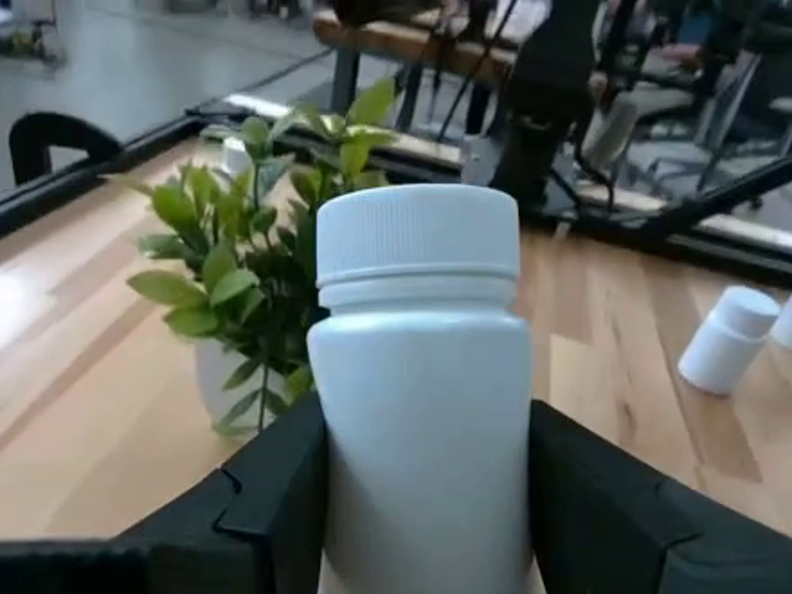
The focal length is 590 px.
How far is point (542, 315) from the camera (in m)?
0.464
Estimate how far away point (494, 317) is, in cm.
9.1
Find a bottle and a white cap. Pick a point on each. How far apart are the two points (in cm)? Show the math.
Bottle: pixel (420, 342), depth ≈ 8.7 cm
White cap: pixel (407, 227), depth ≈ 8.9 cm
Offset across the image ≈ 1.8 cm
Depth offset = 8.9 - 8.7 = 0.2 cm
Total distance = √(offset across the image² + depth offset²) = √(1.8² + 0.2²) = 1.8 cm
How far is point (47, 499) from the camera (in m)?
0.264
